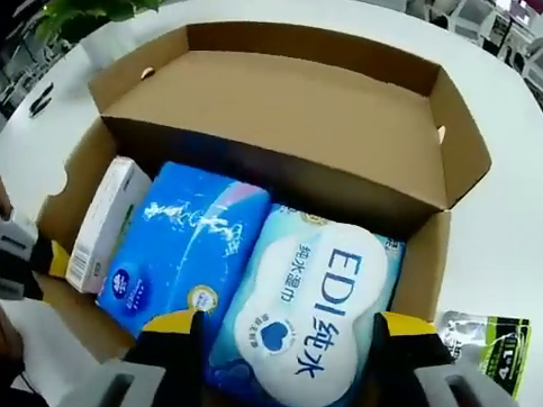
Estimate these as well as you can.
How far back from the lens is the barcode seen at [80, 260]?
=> Close to 13.5 cm.
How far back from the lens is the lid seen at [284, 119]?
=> Close to 14.6 cm.
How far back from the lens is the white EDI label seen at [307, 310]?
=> Close to 11.6 cm.
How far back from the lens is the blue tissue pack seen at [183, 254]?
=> Close to 14.0 cm.
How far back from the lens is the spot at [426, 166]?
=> Close to 12.2 cm.
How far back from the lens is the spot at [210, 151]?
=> Close to 15.2 cm.
